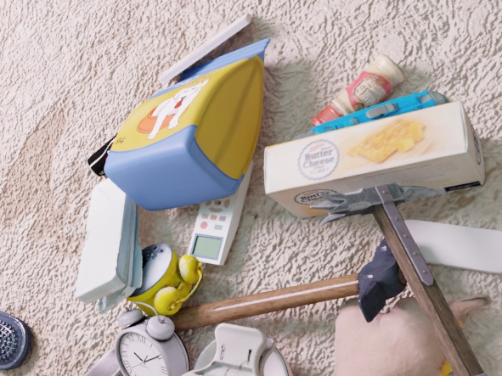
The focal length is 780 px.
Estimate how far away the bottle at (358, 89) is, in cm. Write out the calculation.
Edges: (312, 125), (386, 55)
Physical size across the view ≈ 11.5 cm
Size in pixels = sqrt((386 - 312)^2 + (125 - 55)^2) = 102 px
Depth = focal length * physical size / size in pixels = 780 * 11.5 / 102 = 87.9 cm
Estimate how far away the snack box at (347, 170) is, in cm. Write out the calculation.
Edges: (264, 182), (479, 140)
Physical size across the view ≈ 23.2 cm
Size in pixels = sqrt((479 - 264)^2 + (182 - 140)^2) = 219 px
Depth = focal length * physical size / size in pixels = 780 * 23.2 / 219 = 82.6 cm
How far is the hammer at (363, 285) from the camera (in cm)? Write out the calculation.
Edges: (176, 330), (392, 255)
Physical size across the view ≈ 25.4 cm
Size in pixels = sqrt((392 - 176)^2 + (330 - 255)^2) = 229 px
Depth = focal length * physical size / size in pixels = 780 * 25.4 / 229 = 86.5 cm
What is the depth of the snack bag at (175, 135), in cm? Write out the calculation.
Edges: (103, 171), (263, 82)
Physical size across the view ≈ 22.1 cm
Size in pixels = sqrt((263 - 103)^2 + (171 - 82)^2) = 183 px
Depth = focal length * physical size / size in pixels = 780 * 22.1 / 183 = 94.2 cm
